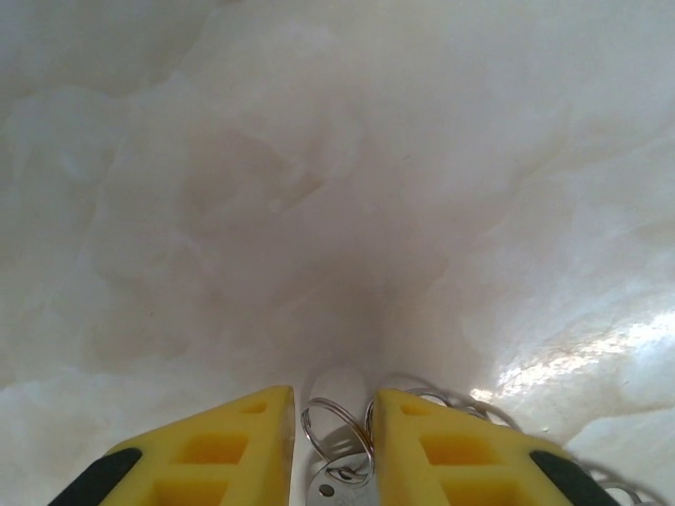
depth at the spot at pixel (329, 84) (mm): 90
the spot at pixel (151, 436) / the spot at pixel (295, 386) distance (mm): 45
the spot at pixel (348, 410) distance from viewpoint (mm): 108
